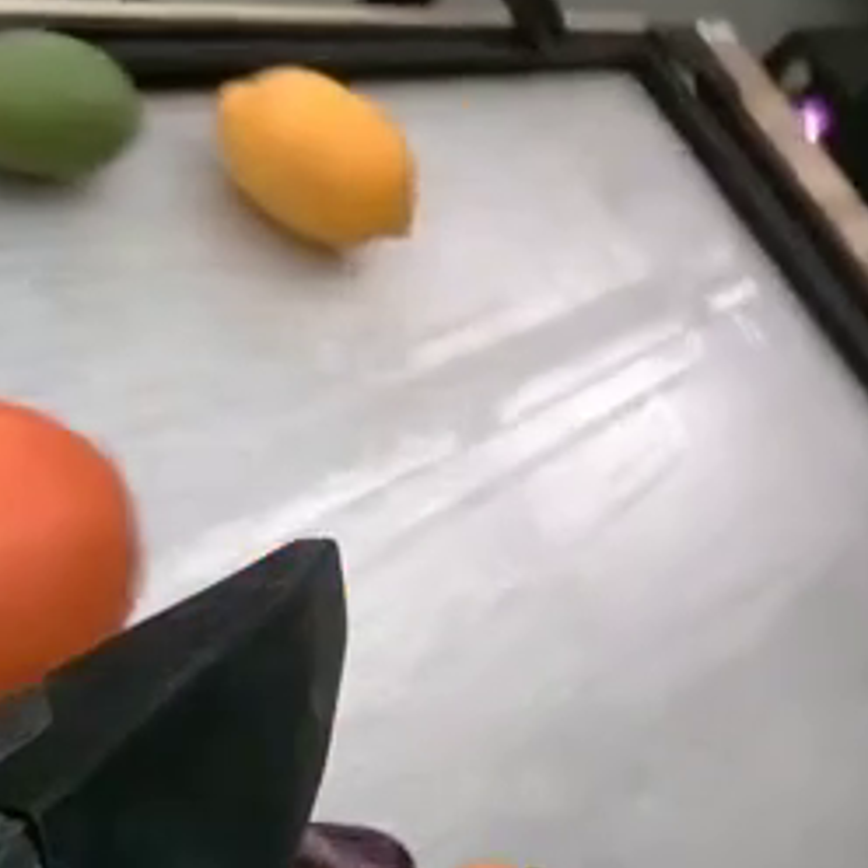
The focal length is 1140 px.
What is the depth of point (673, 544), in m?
0.47
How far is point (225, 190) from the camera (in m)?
0.41
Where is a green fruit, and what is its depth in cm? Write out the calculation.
Location: (33, 92)
Endpoints: (13, 173), (58, 37)
Apparent size = sqrt((58 - 13)**2 + (173 - 37)**2) = 143 px
True size ~ 4.3 cm
Depth = focal length * true size / apparent size = 1140 * 4.3 / 143 = 34.3 cm
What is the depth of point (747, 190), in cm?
68.0
